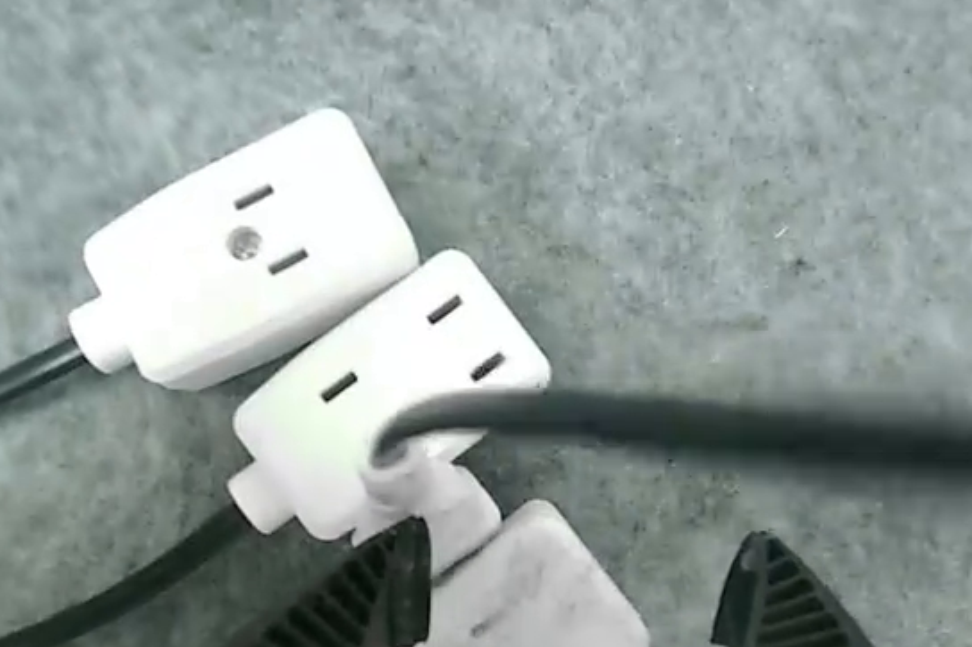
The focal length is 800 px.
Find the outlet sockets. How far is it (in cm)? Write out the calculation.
Pixel: (385, 390)
Endpoints: (250, 519), (502, 303)
Size in the image = √((502 - 250)² + (519 - 303)²) = 332 px
Physical size ≈ 5.6 cm
Depth = focal length × physical size / size in the image = 800 × 5.6 / 332 = 13.5 cm
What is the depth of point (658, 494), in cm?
15.6
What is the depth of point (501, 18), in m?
0.160
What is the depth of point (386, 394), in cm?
13.3
